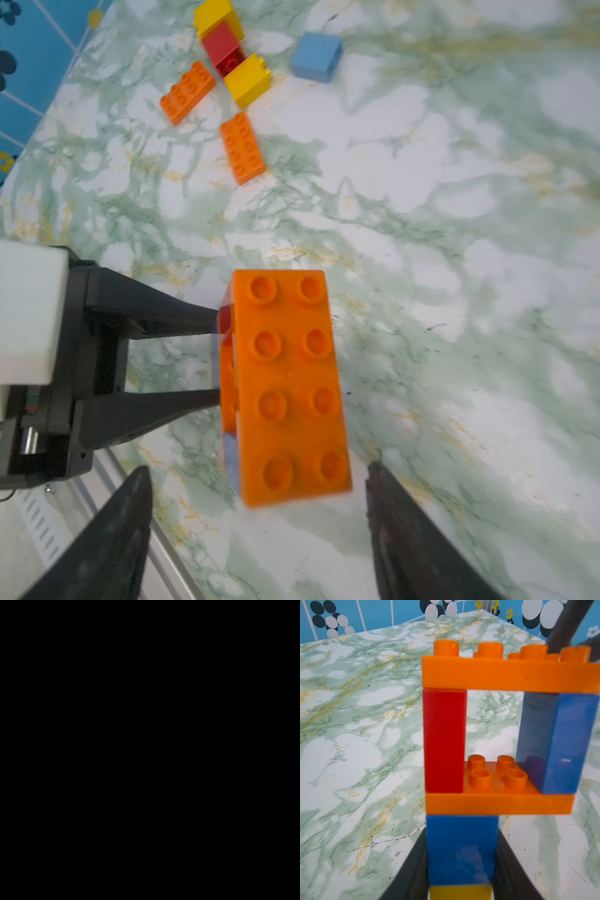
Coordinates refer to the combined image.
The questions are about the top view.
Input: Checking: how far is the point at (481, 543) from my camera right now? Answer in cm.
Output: 23.8
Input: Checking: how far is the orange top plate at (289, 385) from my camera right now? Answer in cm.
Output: 9.3
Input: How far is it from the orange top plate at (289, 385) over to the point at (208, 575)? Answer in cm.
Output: 27.1
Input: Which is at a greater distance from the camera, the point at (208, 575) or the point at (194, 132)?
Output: point at (194, 132)
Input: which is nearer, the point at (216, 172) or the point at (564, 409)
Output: point at (564, 409)
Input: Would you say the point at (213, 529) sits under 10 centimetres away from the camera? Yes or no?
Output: no
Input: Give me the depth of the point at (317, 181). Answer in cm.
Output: 30.0
